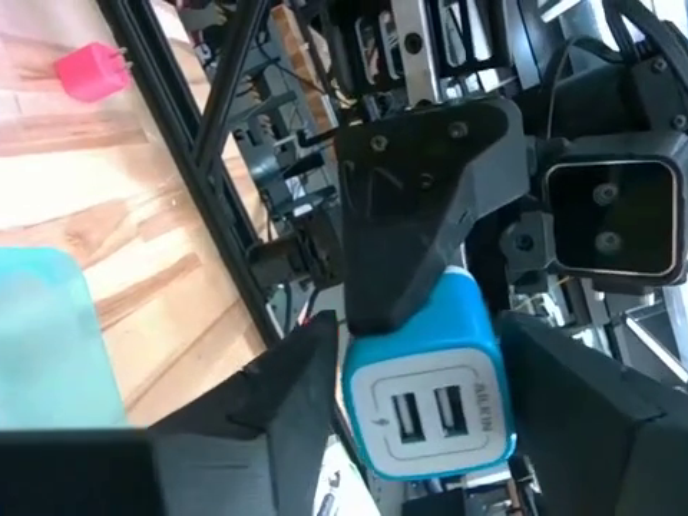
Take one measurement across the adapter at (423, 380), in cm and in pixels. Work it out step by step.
True size ≈ 3.2 cm
Endpoints: (345, 404), (500, 357)
Size in the image = √((500 − 345)² + (404 − 357)²) = 162 px
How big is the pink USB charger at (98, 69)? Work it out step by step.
True size ≈ 5.3 cm
Endpoints: (63, 87), (123, 57)
Size in the image = √((123 − 63)² + (87 − 57)²) = 67 px
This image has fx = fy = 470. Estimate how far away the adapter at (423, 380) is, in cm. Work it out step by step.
Distance from the camera = focal length × true size / size in the image = 470 × 3.2 / 162 = 9.3 cm
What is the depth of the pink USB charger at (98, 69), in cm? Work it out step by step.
Distance from the camera = focal length × true size / size in the image = 470 × 5.3 / 67 = 37.2 cm
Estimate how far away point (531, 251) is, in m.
0.175
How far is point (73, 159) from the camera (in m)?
0.359
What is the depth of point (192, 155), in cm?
50.0
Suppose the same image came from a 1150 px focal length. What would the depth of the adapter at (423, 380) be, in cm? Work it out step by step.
Distance from the camera = focal length × true size / size in the image = 1150 × 3.2 / 162 = 22.7 cm
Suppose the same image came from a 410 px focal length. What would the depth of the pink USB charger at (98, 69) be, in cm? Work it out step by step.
Distance from the camera = focal length × true size / size in the image = 410 × 5.3 / 67 = 32.4 cm
